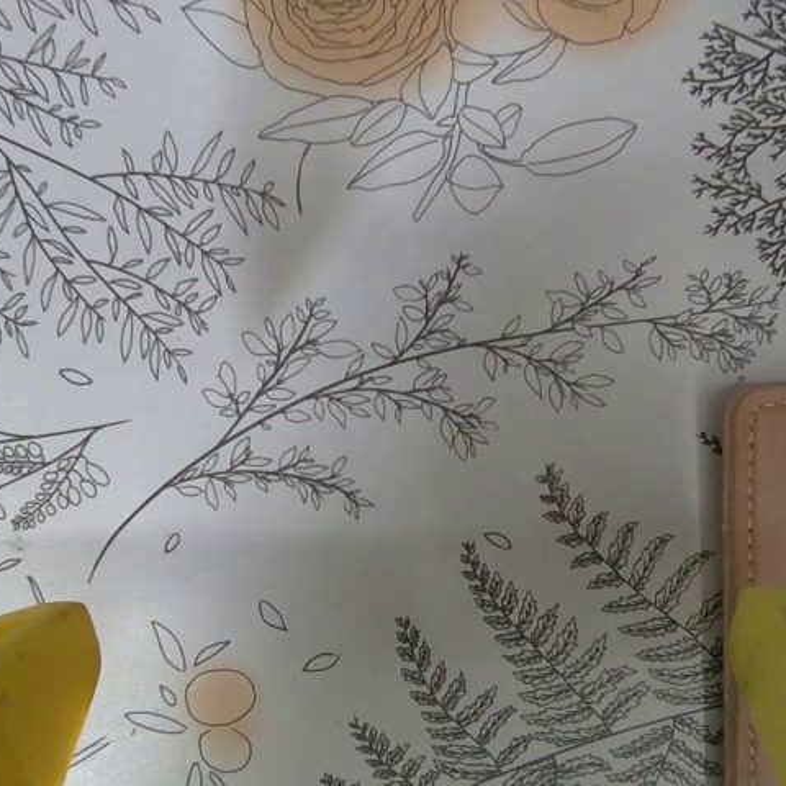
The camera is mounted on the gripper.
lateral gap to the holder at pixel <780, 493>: 0.07 m right
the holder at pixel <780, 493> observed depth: 0.11 m
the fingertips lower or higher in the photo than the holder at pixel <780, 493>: lower
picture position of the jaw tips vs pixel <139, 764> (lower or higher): higher
